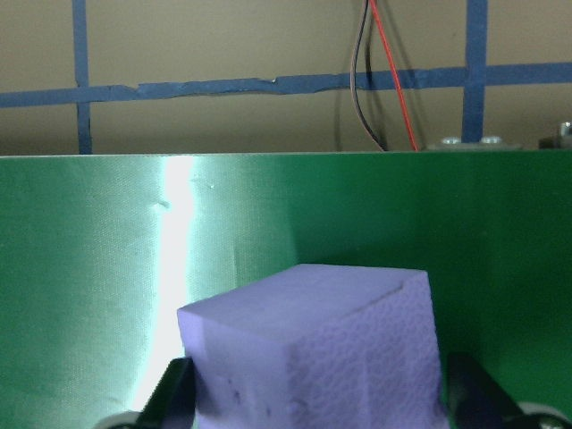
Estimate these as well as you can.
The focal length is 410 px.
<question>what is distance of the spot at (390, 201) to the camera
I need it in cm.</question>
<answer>16.4 cm</answer>
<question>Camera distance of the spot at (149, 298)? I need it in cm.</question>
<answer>19.7 cm</answer>
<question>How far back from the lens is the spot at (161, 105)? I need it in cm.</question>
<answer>25.6 cm</answer>
